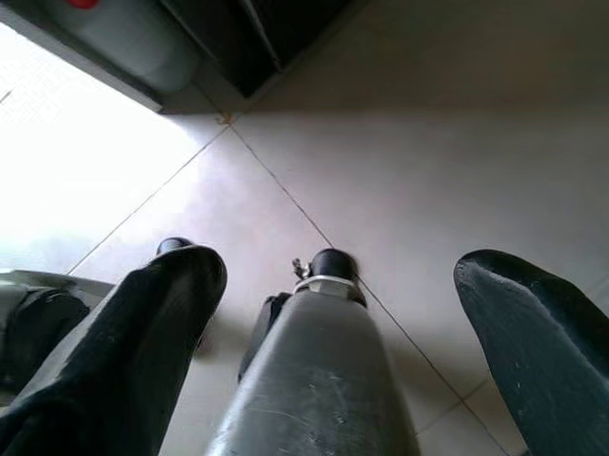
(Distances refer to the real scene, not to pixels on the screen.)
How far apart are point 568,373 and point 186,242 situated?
0.637m

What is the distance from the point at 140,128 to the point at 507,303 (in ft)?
2.260

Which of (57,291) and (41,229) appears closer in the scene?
(57,291)

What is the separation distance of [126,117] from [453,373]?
68.3 centimetres

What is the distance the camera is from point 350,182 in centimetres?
61.3

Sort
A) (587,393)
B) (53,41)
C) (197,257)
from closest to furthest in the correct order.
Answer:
(587,393) → (197,257) → (53,41)

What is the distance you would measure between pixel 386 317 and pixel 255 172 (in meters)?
0.316

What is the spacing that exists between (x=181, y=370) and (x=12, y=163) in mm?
795

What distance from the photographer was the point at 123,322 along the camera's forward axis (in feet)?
0.207

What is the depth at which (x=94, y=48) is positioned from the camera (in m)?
0.540

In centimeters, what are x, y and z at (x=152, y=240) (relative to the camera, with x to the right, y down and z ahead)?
(-26.2, 3.0, 66.3)

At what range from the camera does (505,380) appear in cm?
8.3

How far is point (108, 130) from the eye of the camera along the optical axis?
66.6 centimetres

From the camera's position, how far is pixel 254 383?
134 mm

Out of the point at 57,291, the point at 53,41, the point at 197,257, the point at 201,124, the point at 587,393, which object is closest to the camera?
the point at 587,393

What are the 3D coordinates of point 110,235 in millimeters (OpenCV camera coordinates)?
(-338, 21, 671)

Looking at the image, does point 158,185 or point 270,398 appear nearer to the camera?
point 270,398

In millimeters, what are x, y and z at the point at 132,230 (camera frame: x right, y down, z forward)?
(-298, 12, 666)

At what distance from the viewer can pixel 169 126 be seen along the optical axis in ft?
2.145

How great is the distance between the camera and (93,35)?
1.713 ft

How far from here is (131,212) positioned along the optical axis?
665mm

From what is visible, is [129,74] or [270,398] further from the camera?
[129,74]

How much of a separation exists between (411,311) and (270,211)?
0.275 metres
